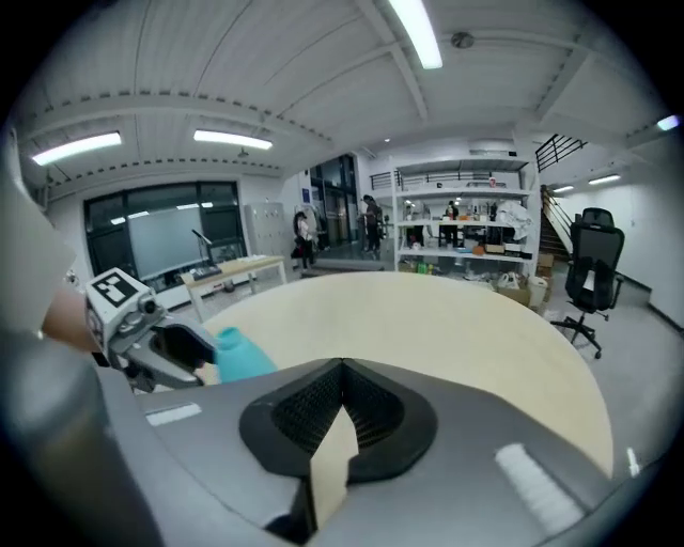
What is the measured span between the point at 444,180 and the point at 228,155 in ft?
23.484

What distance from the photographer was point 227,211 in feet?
10.563

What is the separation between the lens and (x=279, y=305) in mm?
524

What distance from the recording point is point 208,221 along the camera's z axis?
293.0 centimetres

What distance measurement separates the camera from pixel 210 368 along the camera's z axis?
0.261 metres

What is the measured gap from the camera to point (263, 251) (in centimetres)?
344.6

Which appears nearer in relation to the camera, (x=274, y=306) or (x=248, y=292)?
(x=274, y=306)

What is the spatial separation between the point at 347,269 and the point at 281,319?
280.3 cm

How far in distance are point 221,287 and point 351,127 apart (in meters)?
4.102

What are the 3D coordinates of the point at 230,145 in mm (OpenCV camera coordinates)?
(-2065, -2437, 2110)

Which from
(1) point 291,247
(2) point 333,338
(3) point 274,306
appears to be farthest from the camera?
(1) point 291,247

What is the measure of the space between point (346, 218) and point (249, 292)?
4727 millimetres

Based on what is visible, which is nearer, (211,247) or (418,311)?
(418,311)

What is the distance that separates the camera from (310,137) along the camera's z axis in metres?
2.311

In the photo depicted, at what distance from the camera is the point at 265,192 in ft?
12.115

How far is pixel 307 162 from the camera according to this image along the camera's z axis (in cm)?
325.0

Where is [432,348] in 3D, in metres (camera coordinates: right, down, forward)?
(0.174, 0.137, 0.277)

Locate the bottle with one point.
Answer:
(242, 355)
